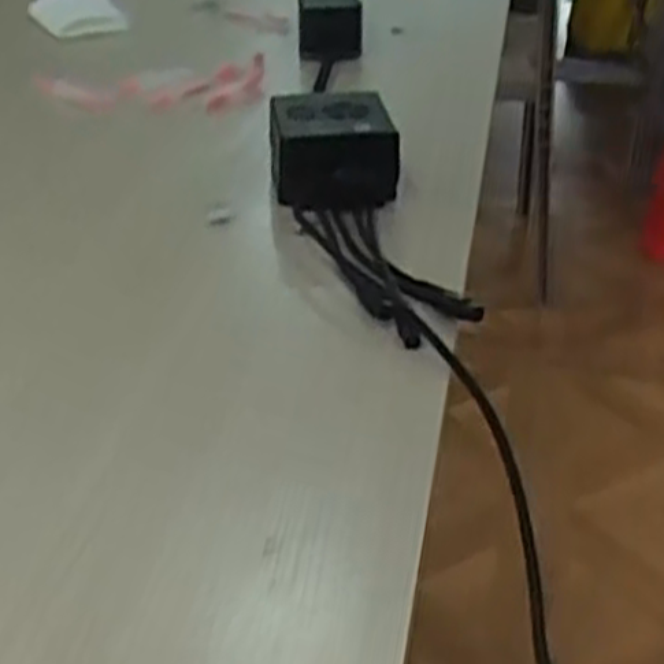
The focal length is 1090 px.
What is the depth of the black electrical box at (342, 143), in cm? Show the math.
Opposite edges: (270, 150), (400, 150)
Real size ≈ 8.6 cm
Size in pixels = 400 - 270 = 130 px
Depth = focal length * real size / size in pixels = 1090 * 8.6 / 130 = 72.1 cm
